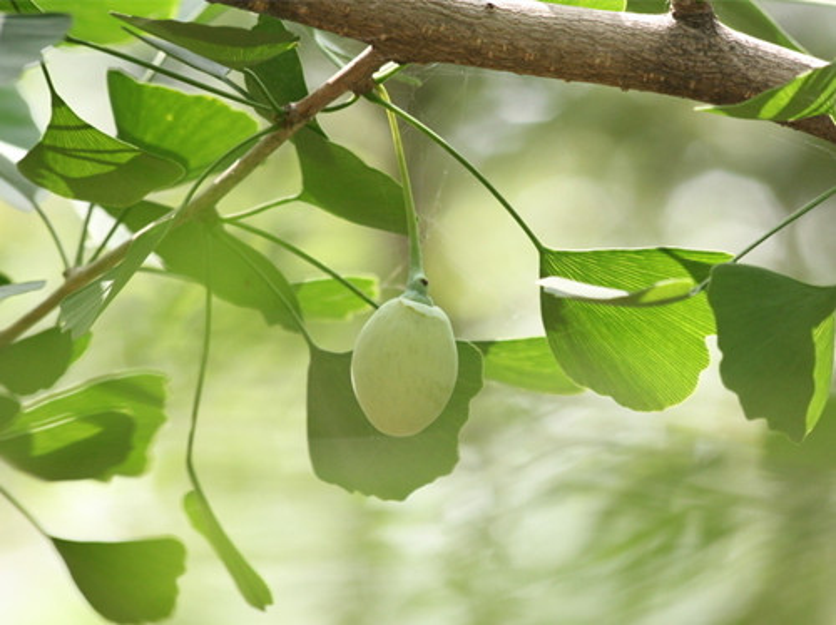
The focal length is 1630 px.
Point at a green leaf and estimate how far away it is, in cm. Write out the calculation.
Location: (631, 333)
Edges: (540, 264), (699, 371)
Apparent span = sqrt((699 - 540)**2 + (371 - 264)**2) = 192 px
True span ~ 3.6 cm
Distance from the camera = focal length * true span / apparent span = 1630 * 3.6 / 192 = 30.6 cm
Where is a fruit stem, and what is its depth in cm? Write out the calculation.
Location: (410, 211)
Edges: (385, 87), (423, 303)
Apparent span = sqrt((423 - 385)**2 + (303 - 87)**2) = 219 px
True span ~ 4.1 cm
Distance from the camera = focal length * true span / apparent span = 1630 * 4.1 / 219 = 30.5 cm
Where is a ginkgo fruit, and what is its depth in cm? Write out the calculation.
Location: (405, 366)
Edges: (395, 435), (413, 299)
Apparent span = sqrt((413 - 395)**2 + (435 - 299)**2) = 137 px
True span ~ 2.4 cm
Distance from the camera = focal length * true span / apparent span = 1630 * 2.4 / 137 = 28.6 cm
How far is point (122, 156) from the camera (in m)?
0.306
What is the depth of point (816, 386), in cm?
28.4
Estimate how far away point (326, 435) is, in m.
0.339
